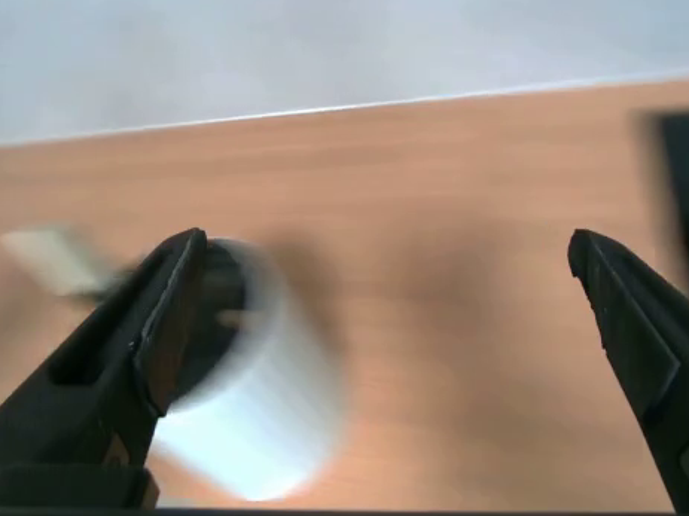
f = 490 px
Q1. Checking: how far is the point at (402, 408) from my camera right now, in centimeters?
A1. 47 centimeters

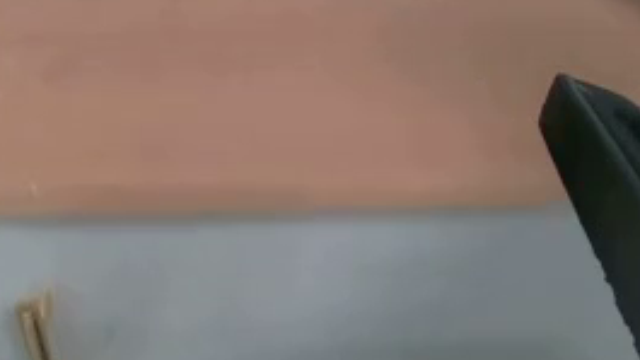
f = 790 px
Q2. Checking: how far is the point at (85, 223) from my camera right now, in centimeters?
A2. 34 centimeters

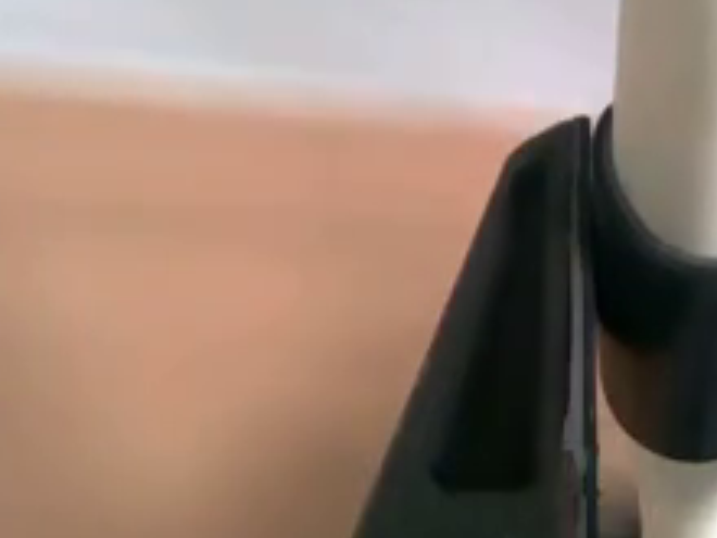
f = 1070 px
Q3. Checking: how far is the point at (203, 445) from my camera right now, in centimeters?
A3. 57 centimeters

